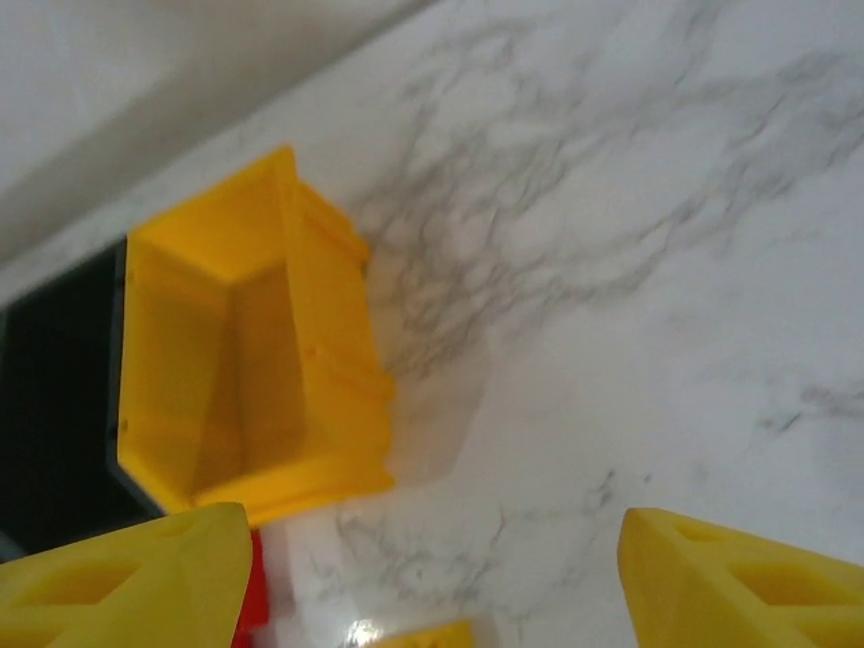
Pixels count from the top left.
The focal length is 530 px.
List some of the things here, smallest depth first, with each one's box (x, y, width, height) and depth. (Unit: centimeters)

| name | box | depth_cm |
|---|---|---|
| yellow plastic bin | [117, 148, 276, 378] | 33.8 |
| black plastic bin | [0, 242, 161, 317] | 33.9 |

